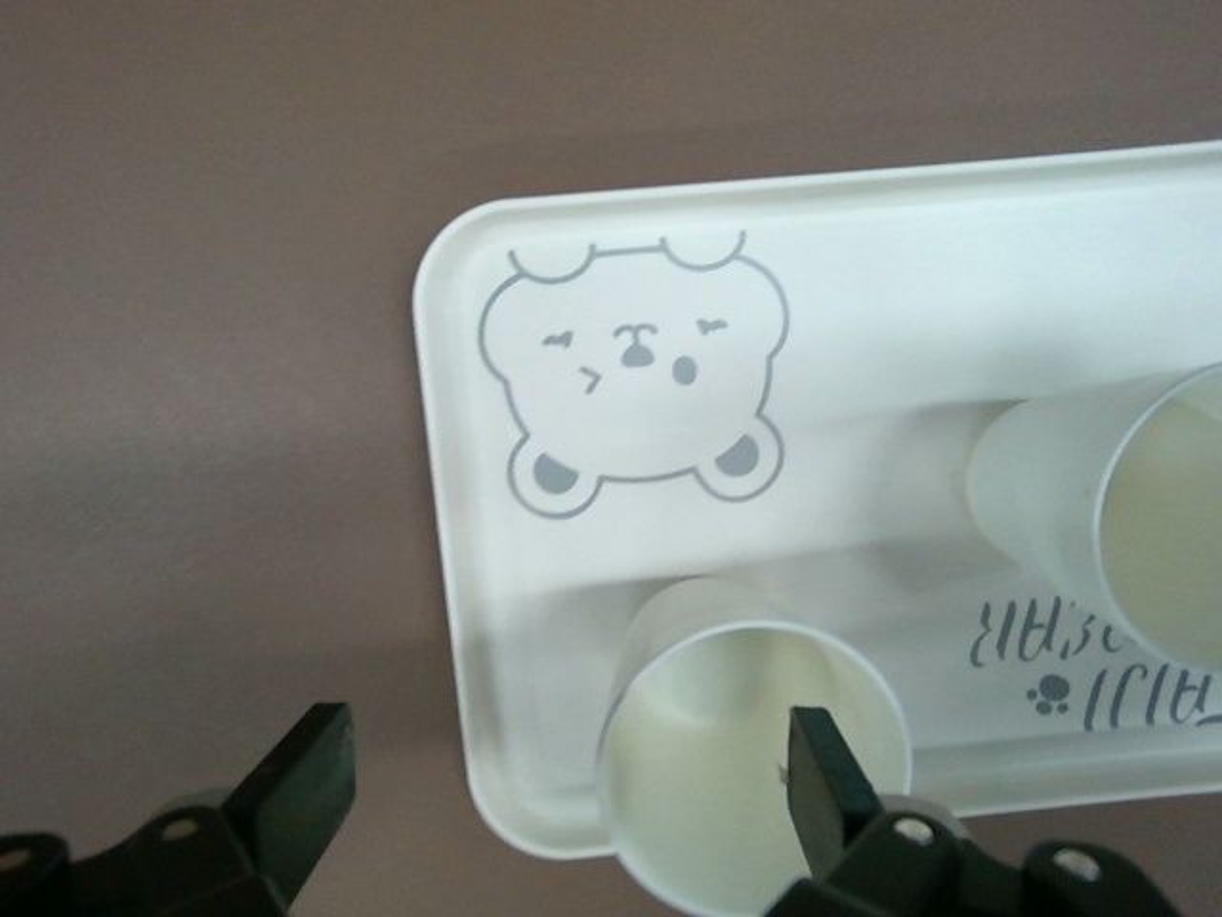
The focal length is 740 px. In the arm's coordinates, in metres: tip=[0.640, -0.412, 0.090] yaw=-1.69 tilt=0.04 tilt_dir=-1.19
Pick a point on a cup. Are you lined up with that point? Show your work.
Cup: at (715, 663)
Going straight down, the gripper lands at: (579, 629)
Gap right in the picture ≈ 0.047 m
Gap up in the picture ≈ -0.014 m
Picture right, in the arm's axes = (cos(yaw), sin(yaw)) = (cos(-1.69), sin(-1.69)) = (-0.119, -0.993)
Picture up, in the arm's axes = (-sin(yaw), cos(yaw)) = (0.993, -0.119)
Move = gap right · picture right + gap up · picture up = 0.047 · (-0.119, -0.993) + (-0.014) · (0.993, -0.119) = (-0.019, -0.045) m
Goal = tip + move = (0.640, -0.412) + (-0.019, -0.045) = (0.621, -0.457) m
Distance to move = √((-0.019)² + (-0.045)²) = 0.049 m
Lined up (within 0.02 m)? 0.049 ≥ 0.02, so no
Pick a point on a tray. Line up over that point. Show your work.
Tray: at (739, 381)
Going straight down, the gripper lands at: (579, 629)
Gap right in the picture ≈ 0.055 m
Gap up in the picture ≈ 0.084 m
Picture right, in the arm's axes = (cos(yaw), sin(yaw)) = (cos(-1.69), sin(-1.69)) = (-0.119, -0.993)
Picture up, in the arm's axes = (-sin(yaw), cos(yaw)) = (0.993, -0.119)
Move = gap right · picture right + gap up · picture up = 0.055 · (-0.119, -0.993) + 0.084 · (0.993, -0.119) = (0.077, -0.065) m
Goal = tip + move = (0.640, -0.412) + (0.077, -0.065) = (0.717, -0.477) m
Distance to move = √(0.077² + (-0.065)²) = 0.101 m
Lined up before moving (within 0.02 m)? 0.101 ≥ 0.02, so no
